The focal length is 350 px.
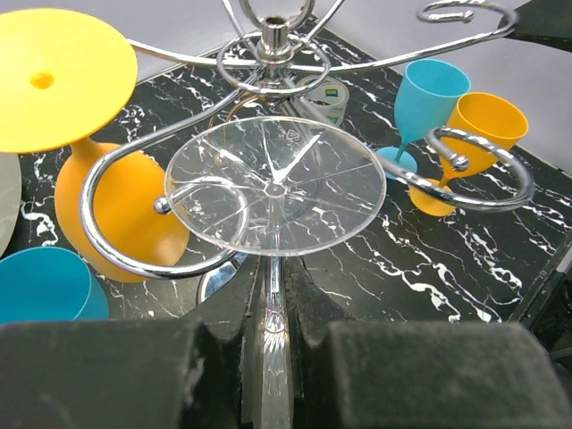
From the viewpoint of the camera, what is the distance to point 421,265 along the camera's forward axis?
0.479 m

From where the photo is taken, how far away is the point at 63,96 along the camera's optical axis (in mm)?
135

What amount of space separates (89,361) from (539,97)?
2.556ft

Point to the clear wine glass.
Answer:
[275,186]

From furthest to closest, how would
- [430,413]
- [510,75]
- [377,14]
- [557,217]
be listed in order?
[377,14]
[510,75]
[557,217]
[430,413]

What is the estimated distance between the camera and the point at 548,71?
58.0 centimetres

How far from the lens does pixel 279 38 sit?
162mm

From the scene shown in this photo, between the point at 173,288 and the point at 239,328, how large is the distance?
1.275ft

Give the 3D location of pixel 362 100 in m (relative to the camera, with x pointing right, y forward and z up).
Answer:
(0.159, 0.672, 0.224)

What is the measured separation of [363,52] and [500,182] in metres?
0.406

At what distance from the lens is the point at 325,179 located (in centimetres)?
14.1

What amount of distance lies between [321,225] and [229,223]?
0.033 metres

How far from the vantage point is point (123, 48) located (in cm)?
14.6

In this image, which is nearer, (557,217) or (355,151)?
(355,151)

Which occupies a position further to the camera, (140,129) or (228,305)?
(140,129)

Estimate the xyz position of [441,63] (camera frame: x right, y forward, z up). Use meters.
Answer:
(0.220, 0.471, 0.208)

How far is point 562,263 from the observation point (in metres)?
0.500

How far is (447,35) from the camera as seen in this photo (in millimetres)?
669

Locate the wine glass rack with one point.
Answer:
(274, 36)
